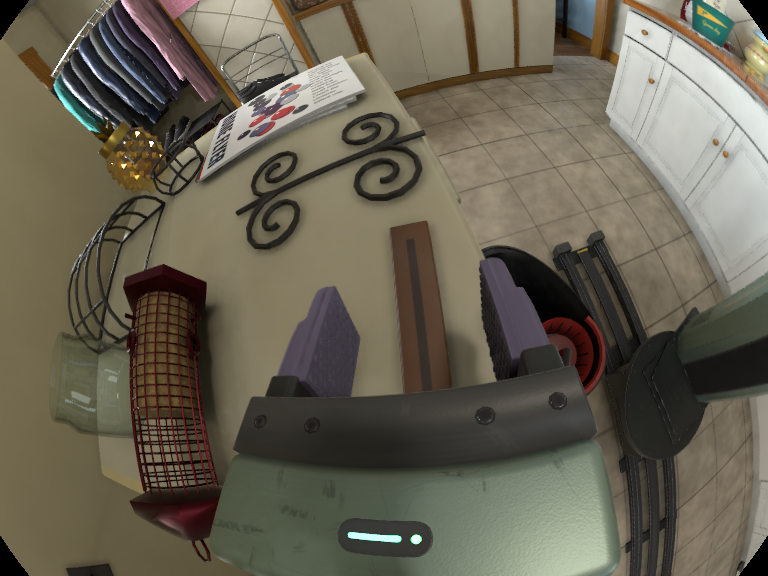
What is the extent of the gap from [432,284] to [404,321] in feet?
0.100

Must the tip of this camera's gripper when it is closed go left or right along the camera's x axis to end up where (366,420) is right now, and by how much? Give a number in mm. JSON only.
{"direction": "left", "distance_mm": 18}

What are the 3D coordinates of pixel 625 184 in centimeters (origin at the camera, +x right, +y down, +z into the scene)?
(131.6, -56.4, 101.5)

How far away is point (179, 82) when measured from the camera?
3.217 feet

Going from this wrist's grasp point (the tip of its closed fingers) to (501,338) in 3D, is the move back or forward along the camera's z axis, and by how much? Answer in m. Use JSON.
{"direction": "back", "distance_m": 0.047}

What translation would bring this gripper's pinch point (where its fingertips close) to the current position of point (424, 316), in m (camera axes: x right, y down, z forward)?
(0.012, 0.010, 0.043)

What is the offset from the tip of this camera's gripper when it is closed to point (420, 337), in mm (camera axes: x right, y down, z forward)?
(9, 23, 38)

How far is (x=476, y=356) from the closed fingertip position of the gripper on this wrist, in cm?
6.2

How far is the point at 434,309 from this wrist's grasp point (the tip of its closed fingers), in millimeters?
47

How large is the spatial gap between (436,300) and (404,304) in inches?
0.83

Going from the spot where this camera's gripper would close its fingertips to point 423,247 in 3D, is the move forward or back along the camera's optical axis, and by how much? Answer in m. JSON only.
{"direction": "forward", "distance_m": 0.061}

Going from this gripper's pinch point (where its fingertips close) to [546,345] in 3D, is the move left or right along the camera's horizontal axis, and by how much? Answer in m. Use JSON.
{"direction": "right", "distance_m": 0.033}

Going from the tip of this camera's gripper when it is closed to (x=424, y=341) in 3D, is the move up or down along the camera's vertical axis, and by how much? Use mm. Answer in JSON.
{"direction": "down", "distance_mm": 25}

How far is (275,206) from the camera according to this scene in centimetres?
25.4

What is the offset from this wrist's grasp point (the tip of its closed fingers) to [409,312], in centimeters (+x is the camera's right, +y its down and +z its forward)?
(0.3, 0.8, 4.6)

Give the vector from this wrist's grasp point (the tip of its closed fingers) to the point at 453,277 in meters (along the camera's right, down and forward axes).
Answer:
(0.033, -0.015, 0.052)

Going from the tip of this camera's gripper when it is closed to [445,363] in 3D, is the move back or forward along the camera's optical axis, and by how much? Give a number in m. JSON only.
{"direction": "forward", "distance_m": 0.028}

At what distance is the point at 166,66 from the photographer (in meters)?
0.781

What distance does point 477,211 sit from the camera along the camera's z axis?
1.187 m

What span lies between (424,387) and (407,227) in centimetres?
11.4
